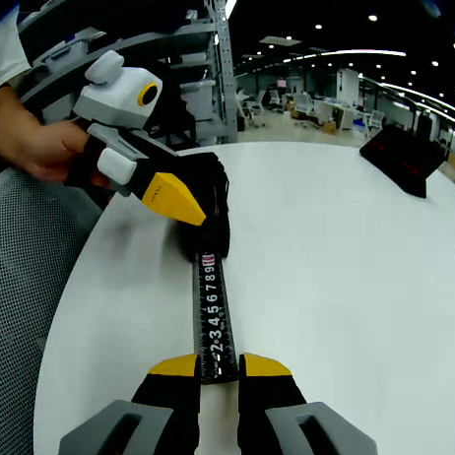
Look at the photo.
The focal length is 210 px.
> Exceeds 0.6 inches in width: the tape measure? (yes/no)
Yes.
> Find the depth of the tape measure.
5.7 inches.
